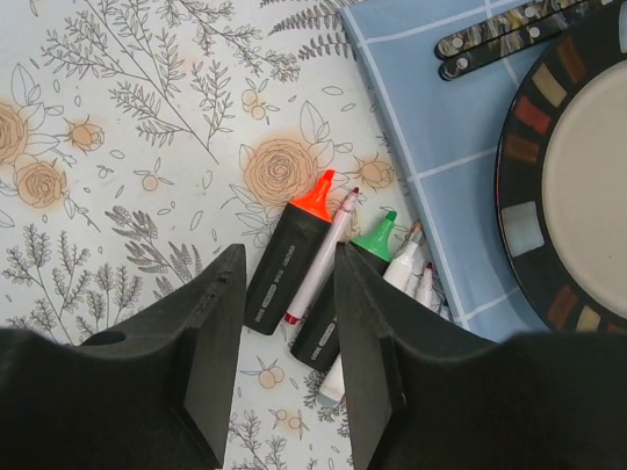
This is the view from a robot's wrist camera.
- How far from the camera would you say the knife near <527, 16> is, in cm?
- Roughly 26 cm from the viewpoint.
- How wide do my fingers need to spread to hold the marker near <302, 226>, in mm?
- 25 mm, roughly.
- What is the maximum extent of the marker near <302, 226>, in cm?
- I'd guess 10 cm.
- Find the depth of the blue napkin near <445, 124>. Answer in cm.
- The blue napkin near <445, 124> sits about 27 cm away.
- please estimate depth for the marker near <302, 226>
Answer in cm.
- It's 25 cm away.
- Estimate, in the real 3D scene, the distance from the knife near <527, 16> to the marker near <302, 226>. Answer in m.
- Just about 0.18 m.
